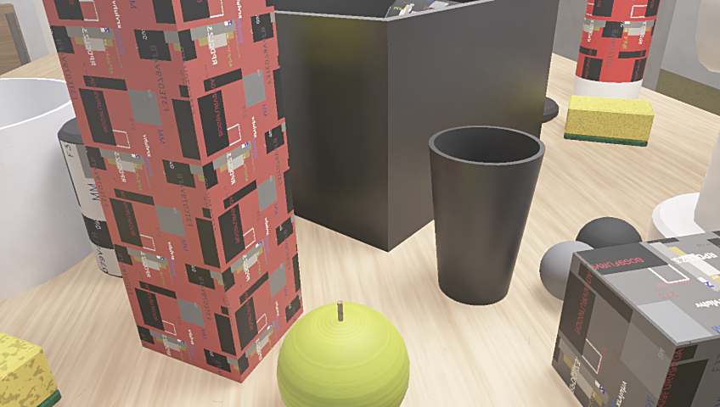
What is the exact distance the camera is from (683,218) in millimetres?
355

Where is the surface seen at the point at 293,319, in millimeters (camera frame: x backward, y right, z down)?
(-316, -42, 73)

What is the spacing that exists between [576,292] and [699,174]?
354 mm

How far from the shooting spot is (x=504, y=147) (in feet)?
1.08

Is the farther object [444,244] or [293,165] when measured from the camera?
[293,165]

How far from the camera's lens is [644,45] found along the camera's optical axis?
2.174ft

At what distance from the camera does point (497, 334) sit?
305mm

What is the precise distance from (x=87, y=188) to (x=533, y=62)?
42.3 cm

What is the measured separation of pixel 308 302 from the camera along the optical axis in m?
0.34

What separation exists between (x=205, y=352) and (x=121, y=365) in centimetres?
5.6

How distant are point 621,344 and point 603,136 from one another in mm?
428

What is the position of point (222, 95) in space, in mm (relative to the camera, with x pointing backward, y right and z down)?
(-220, -60, -47)

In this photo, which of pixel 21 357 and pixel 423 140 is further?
pixel 423 140

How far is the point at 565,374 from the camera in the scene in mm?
268

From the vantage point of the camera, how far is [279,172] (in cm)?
27.3

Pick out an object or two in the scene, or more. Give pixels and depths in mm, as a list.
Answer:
- cup (480, 207): 289 mm
- sponge (609, 120): 577 mm

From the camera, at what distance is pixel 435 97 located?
38.3 cm

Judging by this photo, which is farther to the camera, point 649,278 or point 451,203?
point 451,203
